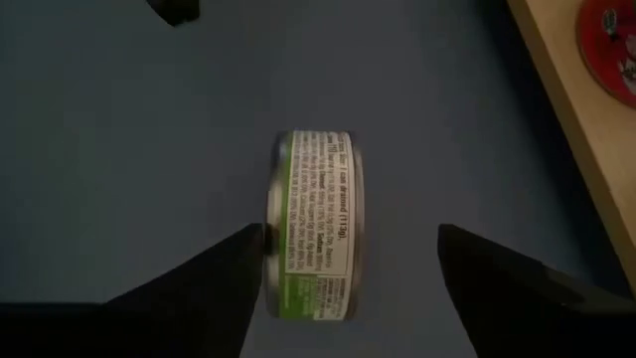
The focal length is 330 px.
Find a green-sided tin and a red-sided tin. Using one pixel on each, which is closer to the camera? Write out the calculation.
Green-sided tin: at (316, 189), depth ≈ 11.4 cm
Red-sided tin: at (606, 30), depth ≈ 16.0 cm
Comparison: 11.4 < 16.0
Closer: green-sided tin
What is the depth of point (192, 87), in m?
0.203
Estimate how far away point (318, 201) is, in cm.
11.3
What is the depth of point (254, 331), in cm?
18.2
